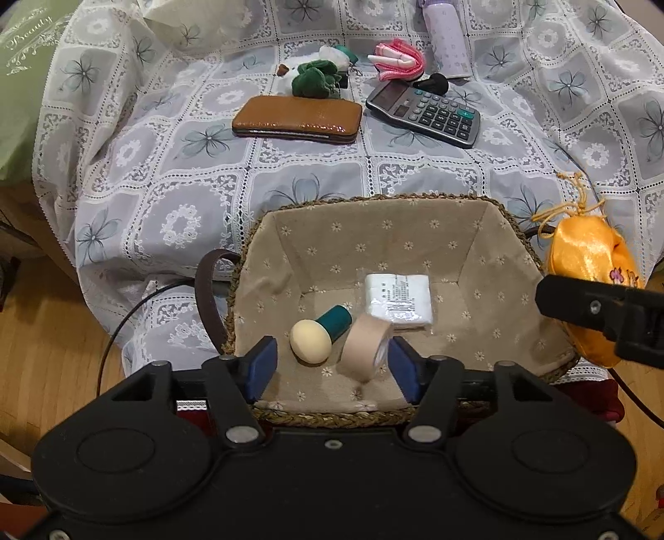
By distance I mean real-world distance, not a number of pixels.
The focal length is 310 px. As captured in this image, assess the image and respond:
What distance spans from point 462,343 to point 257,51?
0.60 m

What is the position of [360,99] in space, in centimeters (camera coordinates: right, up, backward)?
(3.6, 24.5, -39.4)

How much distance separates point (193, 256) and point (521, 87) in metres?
0.58

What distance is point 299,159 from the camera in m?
0.30

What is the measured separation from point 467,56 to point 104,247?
618 mm

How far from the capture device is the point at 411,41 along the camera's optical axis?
1.438 feet

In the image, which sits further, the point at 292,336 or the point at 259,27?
the point at 259,27

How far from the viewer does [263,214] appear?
0.897ft

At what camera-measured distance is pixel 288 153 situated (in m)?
0.32

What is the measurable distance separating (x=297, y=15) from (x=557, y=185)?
1.640ft

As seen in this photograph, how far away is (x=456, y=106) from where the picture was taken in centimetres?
37.3

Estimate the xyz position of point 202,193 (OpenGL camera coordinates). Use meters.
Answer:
(-0.132, 0.078, -0.282)

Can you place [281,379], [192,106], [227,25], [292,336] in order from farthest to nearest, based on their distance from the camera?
[227,25], [192,106], [292,336], [281,379]

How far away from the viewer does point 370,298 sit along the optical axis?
277 mm

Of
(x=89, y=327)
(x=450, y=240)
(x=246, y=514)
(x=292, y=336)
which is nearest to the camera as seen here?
(x=246, y=514)

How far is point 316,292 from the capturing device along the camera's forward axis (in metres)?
0.31

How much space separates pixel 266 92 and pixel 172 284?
1.033 feet

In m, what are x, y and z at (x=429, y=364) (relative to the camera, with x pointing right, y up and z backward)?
(0.032, -0.032, -0.099)

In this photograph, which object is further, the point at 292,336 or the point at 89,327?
the point at 89,327

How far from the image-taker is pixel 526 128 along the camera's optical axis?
13.69 inches

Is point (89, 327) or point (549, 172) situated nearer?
point (549, 172)

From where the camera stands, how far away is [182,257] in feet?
0.90

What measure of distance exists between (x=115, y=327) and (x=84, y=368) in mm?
668
